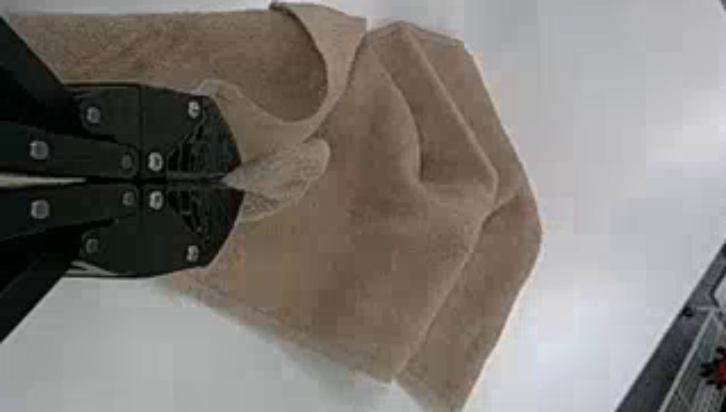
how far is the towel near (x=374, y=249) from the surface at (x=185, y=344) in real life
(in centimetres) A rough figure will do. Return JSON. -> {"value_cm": 14}
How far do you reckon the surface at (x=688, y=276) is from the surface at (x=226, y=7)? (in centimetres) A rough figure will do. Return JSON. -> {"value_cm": 57}
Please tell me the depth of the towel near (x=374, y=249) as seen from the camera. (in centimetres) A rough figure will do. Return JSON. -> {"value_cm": 38}
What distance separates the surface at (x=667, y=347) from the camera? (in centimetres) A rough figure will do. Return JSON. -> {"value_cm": 167}
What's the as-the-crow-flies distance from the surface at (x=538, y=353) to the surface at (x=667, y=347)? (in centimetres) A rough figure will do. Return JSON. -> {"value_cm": 157}
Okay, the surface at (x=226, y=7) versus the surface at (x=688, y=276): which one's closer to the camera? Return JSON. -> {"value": "surface at (x=226, y=7)"}
